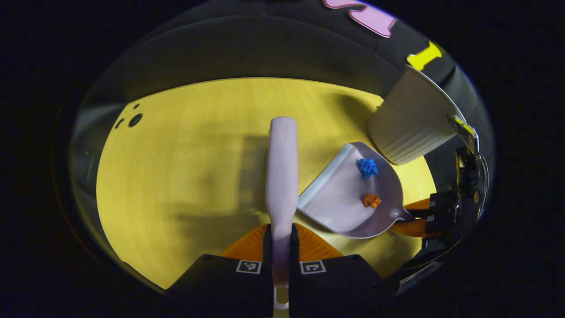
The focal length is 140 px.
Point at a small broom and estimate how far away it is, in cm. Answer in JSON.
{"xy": [281, 177], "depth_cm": 13.4}
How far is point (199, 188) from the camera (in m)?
0.186
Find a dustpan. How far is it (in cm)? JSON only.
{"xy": [335, 198], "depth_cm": 21.6}
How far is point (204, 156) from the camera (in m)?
0.208
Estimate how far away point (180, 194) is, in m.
0.173
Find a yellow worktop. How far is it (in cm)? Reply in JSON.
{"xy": [186, 177], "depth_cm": 18.7}
